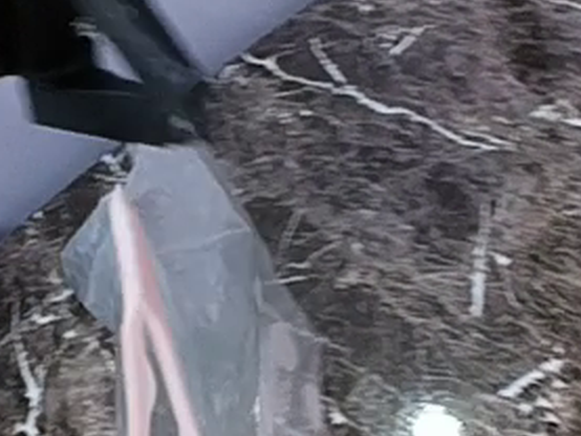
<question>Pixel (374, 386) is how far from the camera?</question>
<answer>Close to 41.2 cm.</answer>
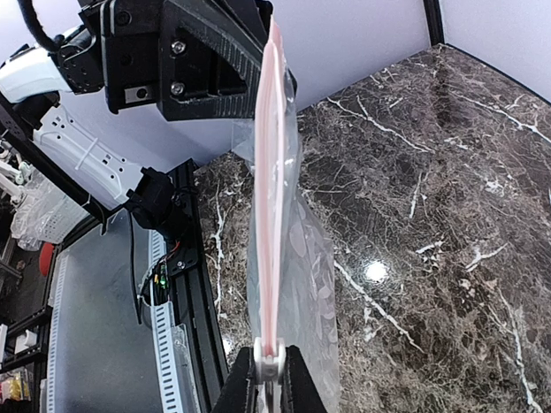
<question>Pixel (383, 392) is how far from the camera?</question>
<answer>Close to 28.5 cm.</answer>
